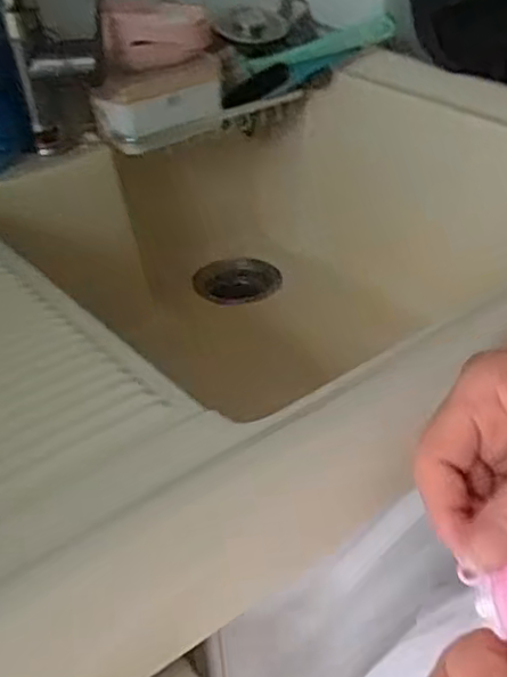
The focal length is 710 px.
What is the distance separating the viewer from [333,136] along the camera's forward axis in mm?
848

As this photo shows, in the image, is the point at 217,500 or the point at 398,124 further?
the point at 398,124

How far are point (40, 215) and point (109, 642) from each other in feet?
1.85

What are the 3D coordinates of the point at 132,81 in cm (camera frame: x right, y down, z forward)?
(-12.2, -26.0, 73.3)

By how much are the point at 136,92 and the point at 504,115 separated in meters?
0.37

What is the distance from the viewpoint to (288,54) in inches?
32.38

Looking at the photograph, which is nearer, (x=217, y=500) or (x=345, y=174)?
(x=217, y=500)

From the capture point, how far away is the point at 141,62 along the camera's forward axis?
0.73 metres

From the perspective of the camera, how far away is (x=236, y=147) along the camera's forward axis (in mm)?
820

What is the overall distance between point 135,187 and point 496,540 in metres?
0.65

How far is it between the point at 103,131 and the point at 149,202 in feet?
0.32

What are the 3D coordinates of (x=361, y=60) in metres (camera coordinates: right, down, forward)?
(0.122, -0.312, 0.812)

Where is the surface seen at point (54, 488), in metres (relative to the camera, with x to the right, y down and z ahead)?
(-0.096, 0.072, 0.341)

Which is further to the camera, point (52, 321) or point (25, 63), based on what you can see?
point (25, 63)

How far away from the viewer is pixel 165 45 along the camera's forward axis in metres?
0.75

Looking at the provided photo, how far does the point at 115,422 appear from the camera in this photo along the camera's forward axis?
1.247 ft

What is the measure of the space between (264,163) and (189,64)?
0.458 ft

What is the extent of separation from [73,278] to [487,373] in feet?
2.12

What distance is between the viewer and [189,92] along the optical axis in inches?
30.15

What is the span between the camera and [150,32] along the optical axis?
74.0 cm

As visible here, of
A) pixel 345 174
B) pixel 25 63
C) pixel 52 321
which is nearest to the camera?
pixel 52 321

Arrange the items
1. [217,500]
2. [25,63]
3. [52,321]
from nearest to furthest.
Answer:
[217,500]
[52,321]
[25,63]

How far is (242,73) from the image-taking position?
2.658 ft
